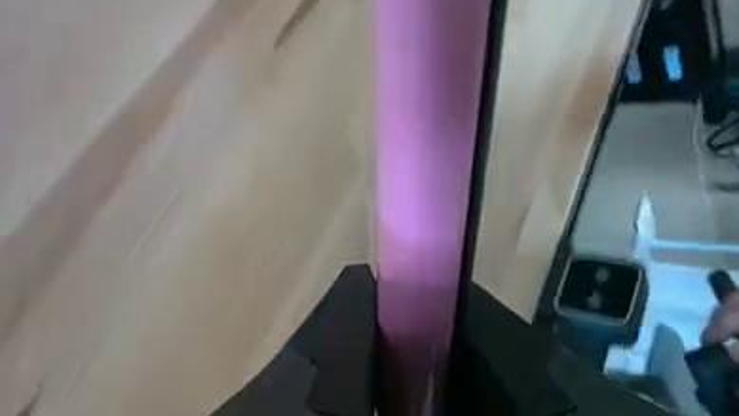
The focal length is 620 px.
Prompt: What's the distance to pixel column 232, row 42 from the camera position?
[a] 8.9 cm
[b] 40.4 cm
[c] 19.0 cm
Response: c

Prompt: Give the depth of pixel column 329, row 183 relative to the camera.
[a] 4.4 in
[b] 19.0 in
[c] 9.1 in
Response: c

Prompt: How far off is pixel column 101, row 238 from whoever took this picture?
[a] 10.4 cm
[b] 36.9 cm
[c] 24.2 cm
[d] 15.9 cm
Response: d

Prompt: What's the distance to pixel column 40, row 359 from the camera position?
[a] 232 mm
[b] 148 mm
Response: b

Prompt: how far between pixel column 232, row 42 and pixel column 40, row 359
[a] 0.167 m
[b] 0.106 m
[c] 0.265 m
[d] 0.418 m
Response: b

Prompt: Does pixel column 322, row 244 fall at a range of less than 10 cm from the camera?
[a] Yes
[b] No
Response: b

